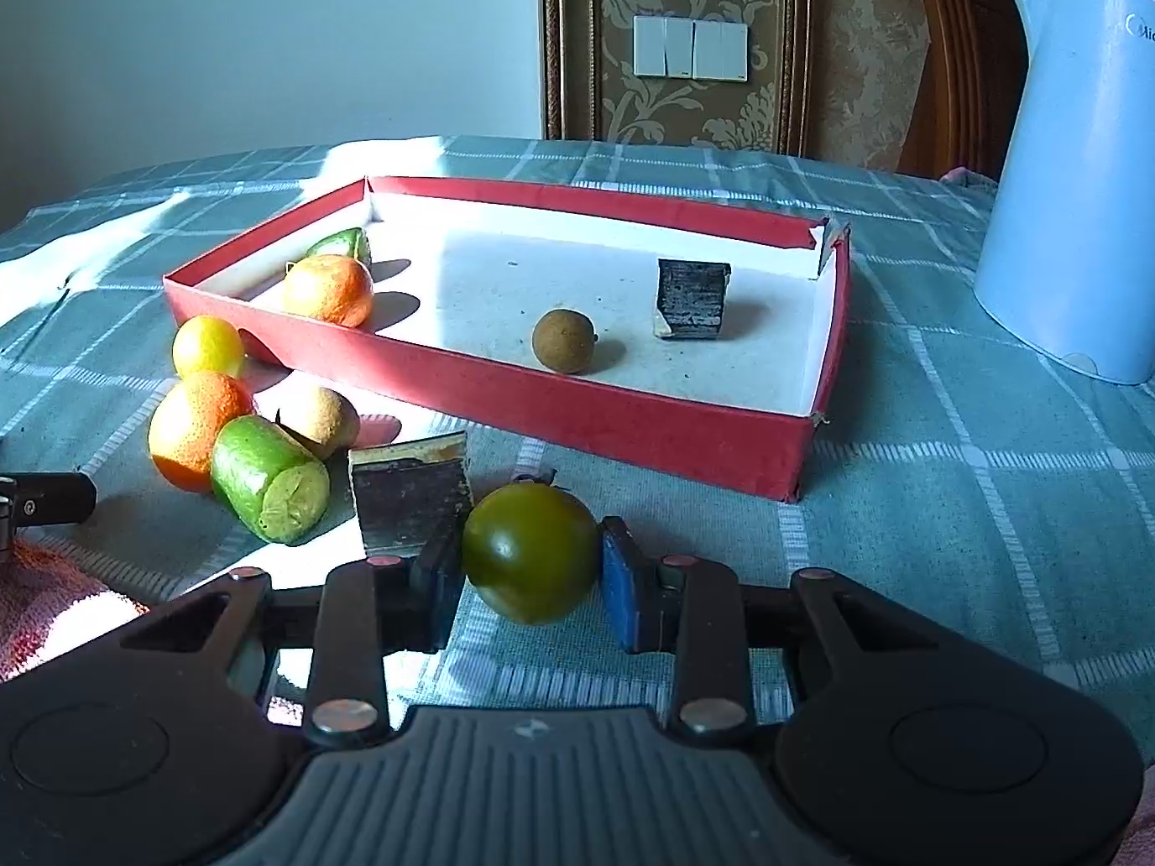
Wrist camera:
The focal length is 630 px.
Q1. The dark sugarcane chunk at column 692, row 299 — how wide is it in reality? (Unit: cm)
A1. 3.0 cm

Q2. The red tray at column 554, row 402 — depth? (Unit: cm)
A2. 20.8 cm

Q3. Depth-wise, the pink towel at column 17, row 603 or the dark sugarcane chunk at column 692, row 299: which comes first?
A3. The pink towel

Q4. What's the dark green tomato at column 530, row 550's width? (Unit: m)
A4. 0.030 m

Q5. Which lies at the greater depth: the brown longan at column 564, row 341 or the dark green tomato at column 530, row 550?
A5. The brown longan

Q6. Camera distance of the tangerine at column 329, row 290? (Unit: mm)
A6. 275 mm

